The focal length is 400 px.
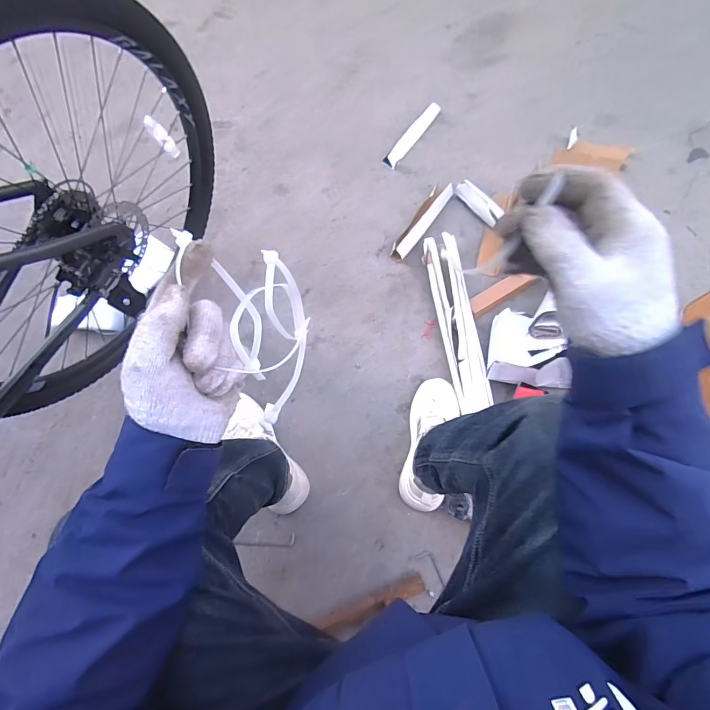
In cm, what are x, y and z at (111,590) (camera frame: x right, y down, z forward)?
(-16.8, 16.3, 27.7)

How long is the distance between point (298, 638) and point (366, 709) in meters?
0.216

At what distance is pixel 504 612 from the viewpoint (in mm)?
391

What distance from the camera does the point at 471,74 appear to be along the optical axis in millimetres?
1237

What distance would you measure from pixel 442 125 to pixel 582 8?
2.523 feet

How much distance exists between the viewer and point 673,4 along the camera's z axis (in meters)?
1.333

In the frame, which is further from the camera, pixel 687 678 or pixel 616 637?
pixel 616 637

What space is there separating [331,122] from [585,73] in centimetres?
83.4

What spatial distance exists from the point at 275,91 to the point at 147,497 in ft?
4.143

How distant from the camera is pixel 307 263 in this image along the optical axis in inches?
40.60

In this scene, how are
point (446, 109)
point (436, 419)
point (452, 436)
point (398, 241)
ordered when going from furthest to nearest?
point (446, 109) > point (398, 241) > point (436, 419) > point (452, 436)

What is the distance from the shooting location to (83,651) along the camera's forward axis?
26.3 centimetres

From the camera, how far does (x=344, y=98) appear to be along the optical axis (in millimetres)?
1181

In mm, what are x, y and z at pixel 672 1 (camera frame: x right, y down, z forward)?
(1060, -1180, 1338)

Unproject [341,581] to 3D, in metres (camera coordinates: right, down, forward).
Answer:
(-0.027, 0.440, 0.778)

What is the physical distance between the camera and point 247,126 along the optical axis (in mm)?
1145

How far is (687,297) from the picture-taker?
1006mm

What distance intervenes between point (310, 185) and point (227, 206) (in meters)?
0.230

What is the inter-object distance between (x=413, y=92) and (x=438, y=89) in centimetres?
7.8

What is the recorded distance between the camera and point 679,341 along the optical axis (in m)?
0.258

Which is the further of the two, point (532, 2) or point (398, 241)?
point (532, 2)

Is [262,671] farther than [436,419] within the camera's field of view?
No

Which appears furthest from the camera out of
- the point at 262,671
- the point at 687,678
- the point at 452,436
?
the point at 452,436
